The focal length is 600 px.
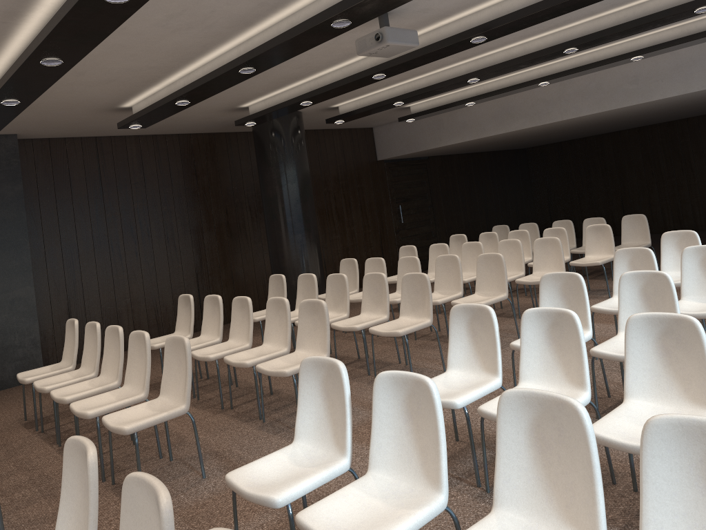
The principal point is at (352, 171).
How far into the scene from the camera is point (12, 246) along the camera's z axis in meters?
7.64

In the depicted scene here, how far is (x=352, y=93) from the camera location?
8375mm

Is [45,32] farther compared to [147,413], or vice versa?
[147,413]

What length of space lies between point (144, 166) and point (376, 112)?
3671 millimetres

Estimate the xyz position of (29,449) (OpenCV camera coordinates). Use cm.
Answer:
(-269, 231, 502)

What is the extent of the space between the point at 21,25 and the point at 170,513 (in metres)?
3.55

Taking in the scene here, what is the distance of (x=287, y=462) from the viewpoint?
291 cm

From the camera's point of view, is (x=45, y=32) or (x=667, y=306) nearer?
(x=45, y=32)

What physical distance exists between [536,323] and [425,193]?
9.92m

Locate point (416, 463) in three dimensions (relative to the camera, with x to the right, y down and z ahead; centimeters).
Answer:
(26, 120, 250)

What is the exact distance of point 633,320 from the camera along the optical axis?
3039mm

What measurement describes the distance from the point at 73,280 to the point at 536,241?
247 inches

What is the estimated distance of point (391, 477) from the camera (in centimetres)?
255

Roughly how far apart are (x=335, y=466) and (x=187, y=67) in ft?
13.5

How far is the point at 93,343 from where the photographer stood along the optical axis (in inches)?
222

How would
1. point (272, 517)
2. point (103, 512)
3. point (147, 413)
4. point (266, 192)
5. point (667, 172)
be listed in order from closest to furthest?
point (272, 517) < point (103, 512) < point (147, 413) < point (266, 192) < point (667, 172)

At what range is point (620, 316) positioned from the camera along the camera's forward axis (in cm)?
426

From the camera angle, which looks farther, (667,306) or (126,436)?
(126,436)

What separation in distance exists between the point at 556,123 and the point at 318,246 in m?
4.31

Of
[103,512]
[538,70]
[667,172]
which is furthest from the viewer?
[667,172]

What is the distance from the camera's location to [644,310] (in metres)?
4.18

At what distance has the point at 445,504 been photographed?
232 centimetres

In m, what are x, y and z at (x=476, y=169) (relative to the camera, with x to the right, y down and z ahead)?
(2.98, -0.05, 14.62)
